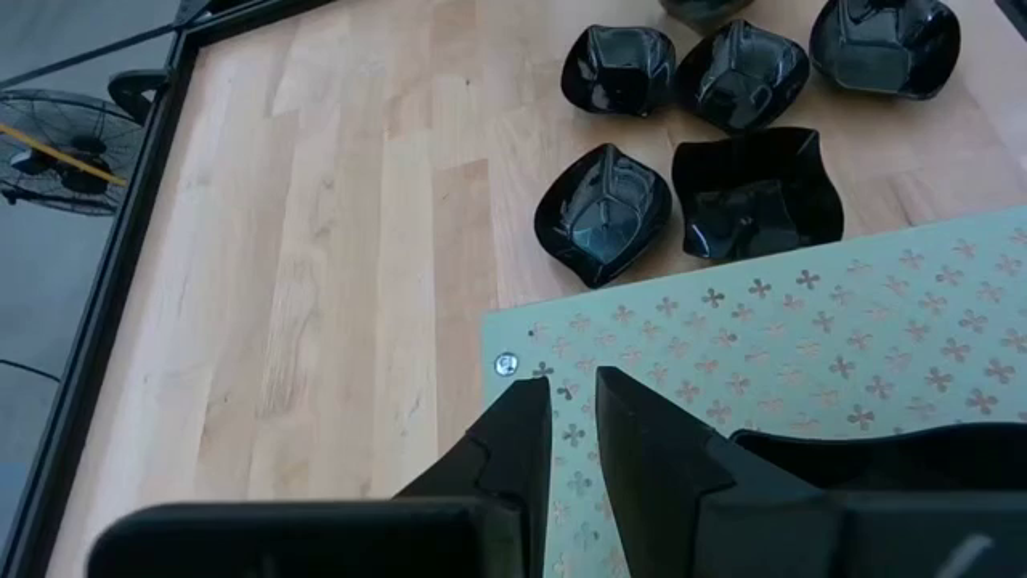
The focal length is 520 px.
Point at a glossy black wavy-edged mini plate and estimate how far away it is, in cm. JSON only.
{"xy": [604, 207], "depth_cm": 34.0}
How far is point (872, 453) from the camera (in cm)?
15.0
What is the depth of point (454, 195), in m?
0.417
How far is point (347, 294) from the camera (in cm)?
40.2
